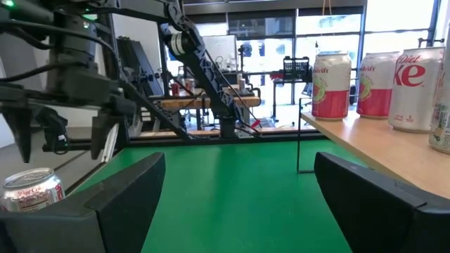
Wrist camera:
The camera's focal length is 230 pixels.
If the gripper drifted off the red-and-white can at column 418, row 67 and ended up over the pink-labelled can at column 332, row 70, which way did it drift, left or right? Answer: Left
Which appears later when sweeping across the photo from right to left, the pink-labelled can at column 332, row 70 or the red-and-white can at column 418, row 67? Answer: The pink-labelled can
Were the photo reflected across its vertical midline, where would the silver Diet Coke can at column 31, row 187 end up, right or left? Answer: Right
